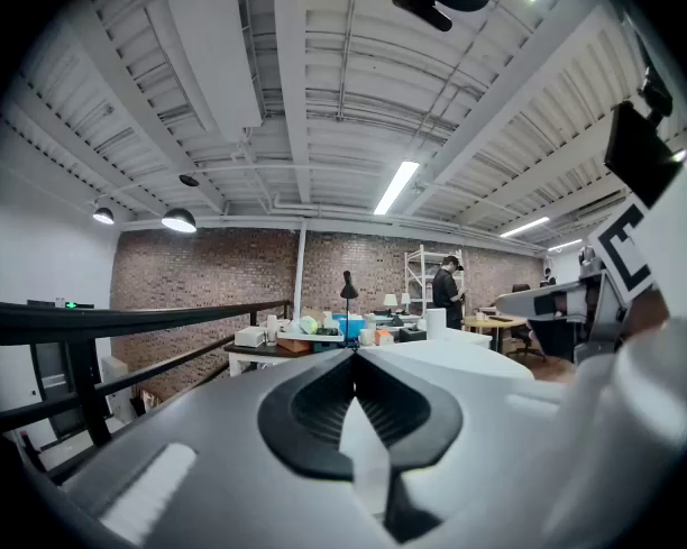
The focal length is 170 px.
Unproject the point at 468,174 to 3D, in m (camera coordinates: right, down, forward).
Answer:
(2.020, -1.605, 2.103)

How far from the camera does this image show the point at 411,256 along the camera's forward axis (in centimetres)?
318.4

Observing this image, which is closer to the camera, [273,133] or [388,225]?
[273,133]

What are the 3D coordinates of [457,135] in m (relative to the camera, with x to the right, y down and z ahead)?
(1.312, -1.605, 1.376)

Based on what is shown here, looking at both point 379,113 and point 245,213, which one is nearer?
point 379,113

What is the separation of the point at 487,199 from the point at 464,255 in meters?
1.482

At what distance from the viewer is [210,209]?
312.0 cm

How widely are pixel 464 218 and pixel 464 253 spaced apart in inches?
34.74

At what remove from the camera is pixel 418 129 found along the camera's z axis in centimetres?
149.8

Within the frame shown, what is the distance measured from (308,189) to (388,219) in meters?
1.606

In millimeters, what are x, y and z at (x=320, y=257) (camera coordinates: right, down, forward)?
(-441, -322, 3228)

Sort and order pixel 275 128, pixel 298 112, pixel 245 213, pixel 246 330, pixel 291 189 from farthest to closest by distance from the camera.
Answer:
pixel 245 213 → pixel 291 189 → pixel 275 128 → pixel 298 112 → pixel 246 330

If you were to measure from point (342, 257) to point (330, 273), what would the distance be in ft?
1.284

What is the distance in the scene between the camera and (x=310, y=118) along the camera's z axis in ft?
4.812

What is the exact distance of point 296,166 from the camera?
177.7 centimetres

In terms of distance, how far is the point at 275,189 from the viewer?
2.804 m

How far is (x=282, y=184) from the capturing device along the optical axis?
2685 mm

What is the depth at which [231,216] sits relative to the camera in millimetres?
2981

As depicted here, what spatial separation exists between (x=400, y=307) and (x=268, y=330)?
269.8cm

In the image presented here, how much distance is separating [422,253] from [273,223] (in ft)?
9.454

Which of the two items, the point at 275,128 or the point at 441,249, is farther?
the point at 441,249

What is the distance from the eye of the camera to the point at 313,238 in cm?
327.1

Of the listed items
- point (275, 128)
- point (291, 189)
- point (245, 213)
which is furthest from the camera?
point (245, 213)
